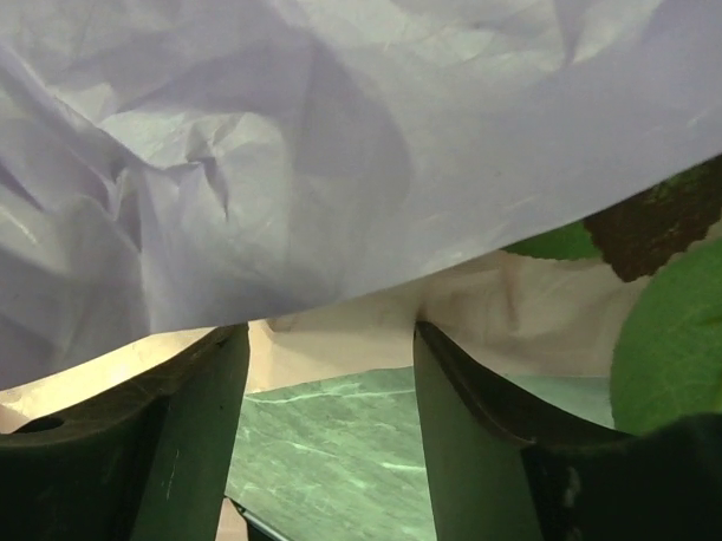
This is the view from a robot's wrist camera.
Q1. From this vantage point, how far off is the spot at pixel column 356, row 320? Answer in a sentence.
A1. The range from the camera to the spot at pixel column 356, row 320 is 16.0 cm.

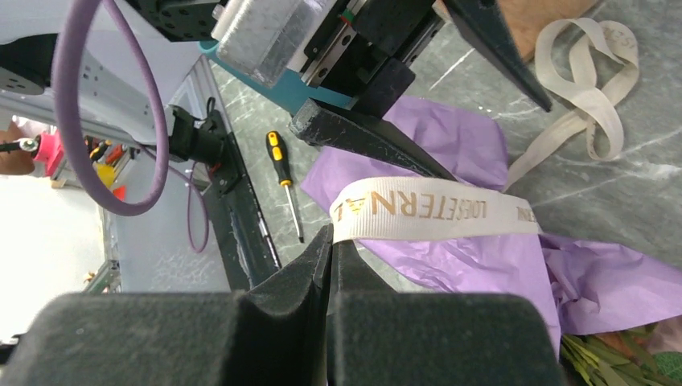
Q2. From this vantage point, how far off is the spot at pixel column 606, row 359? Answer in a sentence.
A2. The range from the camera to the spot at pixel column 606, row 359 is 25.8 cm.

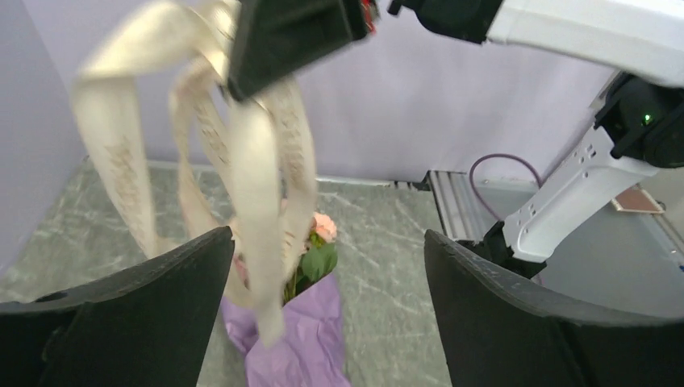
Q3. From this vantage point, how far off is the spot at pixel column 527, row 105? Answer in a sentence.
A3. The range from the camera to the spot at pixel column 527, row 105 is 67.0 cm.

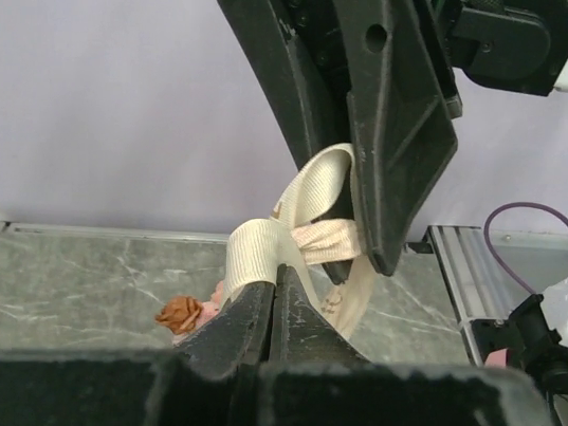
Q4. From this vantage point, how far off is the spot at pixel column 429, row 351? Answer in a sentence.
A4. The range from the camera to the spot at pixel column 429, row 351 is 60.2 cm.

